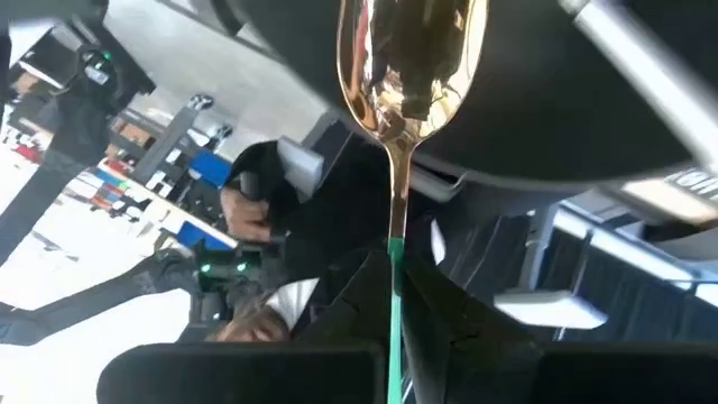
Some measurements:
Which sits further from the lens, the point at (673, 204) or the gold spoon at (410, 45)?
The point at (673, 204), I'd say.
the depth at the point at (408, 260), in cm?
Estimated at 9.6 centimeters.
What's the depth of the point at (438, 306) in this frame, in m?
0.070 meters, roughly.
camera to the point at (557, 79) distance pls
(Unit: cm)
Its depth is about 12.0 centimeters.
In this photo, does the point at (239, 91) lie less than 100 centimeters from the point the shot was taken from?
No.
